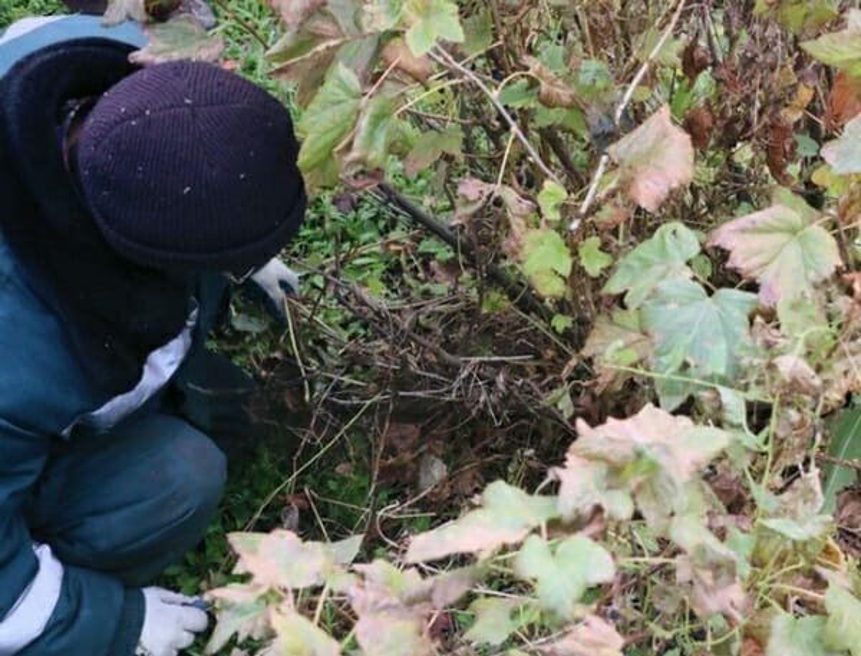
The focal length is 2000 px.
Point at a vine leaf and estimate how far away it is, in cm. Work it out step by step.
Pixel: (639, 464)
Edges: (560, 487), (729, 442)
Apparent size = √((729 − 560)² + (487 − 442)²) = 175 px
Real size ≈ 11.9 cm
Depth = focal length × real size / apparent size = 2000 × 11.9 / 175 = 136.0 cm
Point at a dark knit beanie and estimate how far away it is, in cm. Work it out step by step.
Pixel: (191, 170)
Edges: (85, 121), (300, 221)
Apparent size = √((300 − 85)² + (221 − 121)²) = 237 px
Real size ≈ 20.5 cm
Depth = focal length × real size / apparent size = 2000 × 20.5 / 237 = 173.0 cm
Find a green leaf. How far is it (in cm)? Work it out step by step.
Pixel: (485, 524)
Edges: (406, 556), (554, 497)
Apparent size = √((554 − 406)² + (556 − 497)²) = 159 px
Real size ≈ 10.7 cm
Depth = focal length × real size / apparent size = 2000 × 10.7 / 159 = 134.6 cm
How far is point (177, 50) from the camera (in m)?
1.75
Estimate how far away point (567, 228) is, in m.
1.79
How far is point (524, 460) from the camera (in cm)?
216.2
